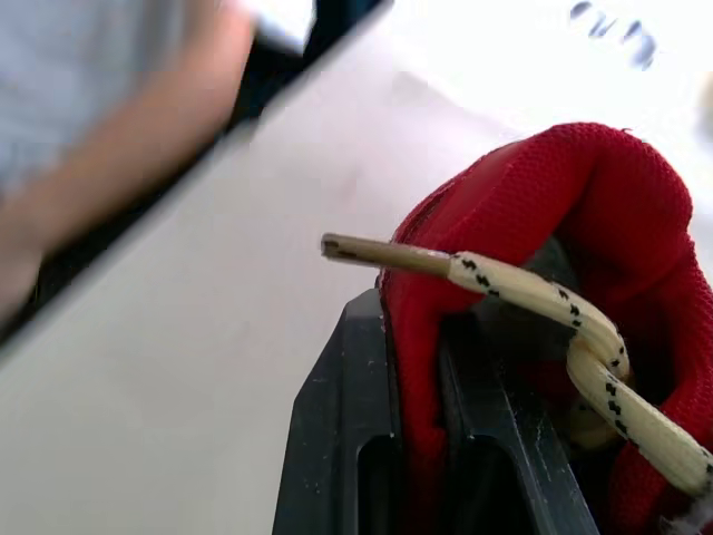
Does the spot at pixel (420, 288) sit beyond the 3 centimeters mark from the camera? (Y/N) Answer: Y.
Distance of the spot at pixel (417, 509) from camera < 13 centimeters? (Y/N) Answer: Y.
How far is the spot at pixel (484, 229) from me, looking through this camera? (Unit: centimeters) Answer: 6.2
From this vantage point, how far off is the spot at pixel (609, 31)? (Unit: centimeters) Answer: 43.1
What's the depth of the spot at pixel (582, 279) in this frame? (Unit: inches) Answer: 3.0
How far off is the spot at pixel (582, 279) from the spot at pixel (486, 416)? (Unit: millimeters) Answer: 36
